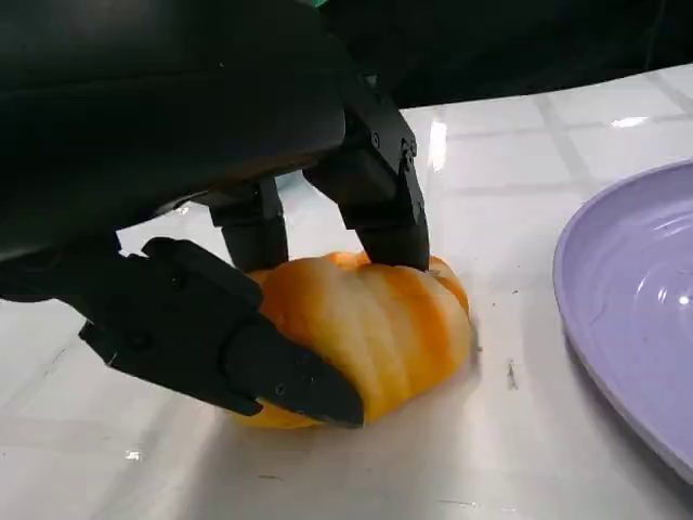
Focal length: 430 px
Tell me the distance from the viewpoint to the surface at (371, 390). Use cm. Tell me briefly. Roughly 13.4 centimeters from the viewpoint.
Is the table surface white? Yes, it's white.
What's the straight distance from the surface at (371, 390) over to the soft bread near (362, 325), in cm? Tell me briefly. Roughly 2.1 centimeters in a straight line.
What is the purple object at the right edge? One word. Plate
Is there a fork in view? No, there isn't.
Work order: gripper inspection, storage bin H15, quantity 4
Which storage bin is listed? Bin H15
Camera distance of the soft bread near (362, 325), in cm? Answer in a sentence. That's 13.2 centimeters.
Who's farther from the camera here, the surface at (582, 48) or the surface at (510, 440)? Answer in a sentence. The more distant is the surface at (582, 48).
